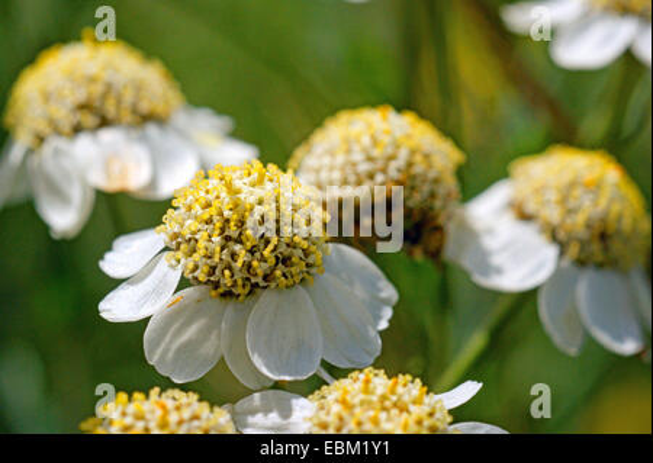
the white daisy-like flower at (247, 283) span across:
1.4 centimeters
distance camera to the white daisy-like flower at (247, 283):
6.4 centimeters
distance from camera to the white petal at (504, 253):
7.7 centimeters
